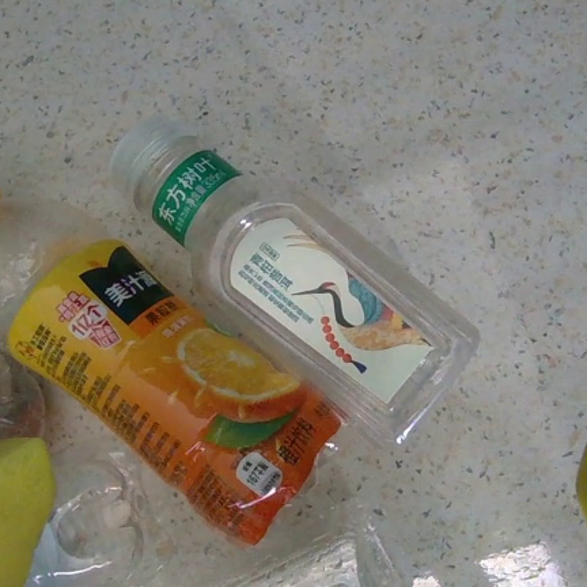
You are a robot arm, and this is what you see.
If the orange juice bottle seen at (161, 370) were exchanged with the crane-label bottle seen at (330, 317), would the orange juice bottle seen at (161, 370) have to travel leftward in the camera's view? -> no
Seen from the camera, does reaching the crane-label bottle seen at (330, 317) from its left put the hand between the orange juice bottle seen at (161, 370) and the crane-label bottle seen at (330, 317)? -> yes
